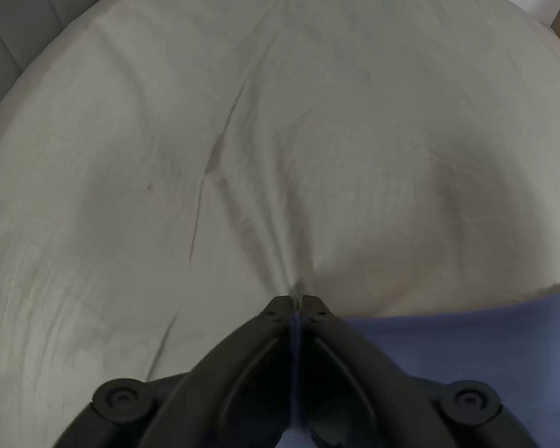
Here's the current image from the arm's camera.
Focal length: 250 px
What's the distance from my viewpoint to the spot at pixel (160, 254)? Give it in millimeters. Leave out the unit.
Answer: 122
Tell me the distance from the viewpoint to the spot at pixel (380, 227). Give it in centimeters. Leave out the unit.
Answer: 12.1
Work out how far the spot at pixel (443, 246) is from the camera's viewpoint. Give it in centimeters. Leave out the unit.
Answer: 11.6
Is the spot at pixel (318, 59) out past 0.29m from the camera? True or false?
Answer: False.
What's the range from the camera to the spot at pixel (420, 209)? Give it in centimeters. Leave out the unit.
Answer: 12.3
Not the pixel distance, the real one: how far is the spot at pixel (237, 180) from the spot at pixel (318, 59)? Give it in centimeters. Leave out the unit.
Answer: 12.3
